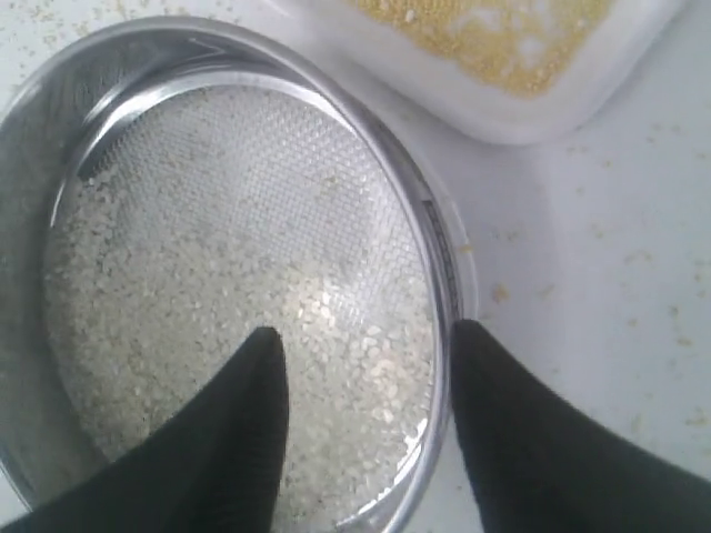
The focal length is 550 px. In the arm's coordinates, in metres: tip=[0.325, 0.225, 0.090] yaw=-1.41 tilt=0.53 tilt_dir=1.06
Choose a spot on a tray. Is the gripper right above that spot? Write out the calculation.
Tray: pixel (489, 111)
Going straight down, the gripper lands at: (435, 330)
Offset right in the image ≈ 0.015 m
Offset up in the image ≈ 0.074 m
Image right, in the arm's axes = (cos(yaw), sin(yaw)) = (cos(-1.41), sin(-1.41)) = (0.160, -0.987)
Image up, in the arm's axes = (-sin(yaw), cos(yaw)) = (0.987, 0.160)
Move = offset right × image right + offset up × image up = 0.015 × (0.160, -0.987) + 0.074 × (0.987, 0.160) = (0.075, -0.003) m
New position = tip + move = (0.325, 0.225) + (0.075, -0.003) = (0.400, 0.222) m
Length of the move = √(0.075² + (-0.003)²) = 0.075 m
Lined up (within 0.02 m)? 0.075 ≥ 0.02, so no
